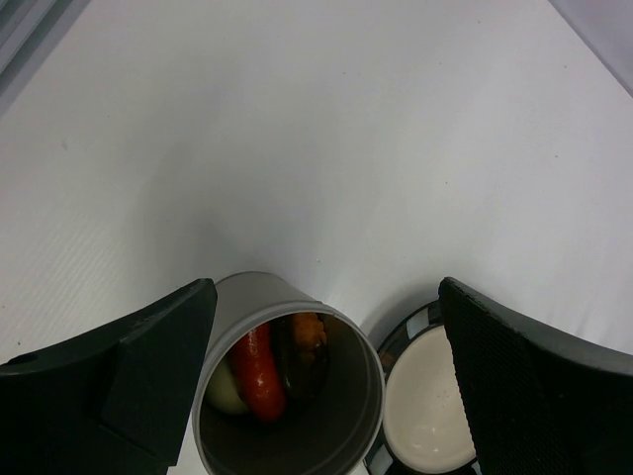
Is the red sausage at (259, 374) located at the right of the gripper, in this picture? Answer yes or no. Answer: No
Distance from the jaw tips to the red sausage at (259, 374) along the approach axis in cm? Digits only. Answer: 1
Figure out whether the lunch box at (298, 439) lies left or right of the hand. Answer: left
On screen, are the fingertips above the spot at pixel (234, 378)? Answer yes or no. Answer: Yes
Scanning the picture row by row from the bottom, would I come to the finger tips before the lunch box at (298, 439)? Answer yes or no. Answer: No
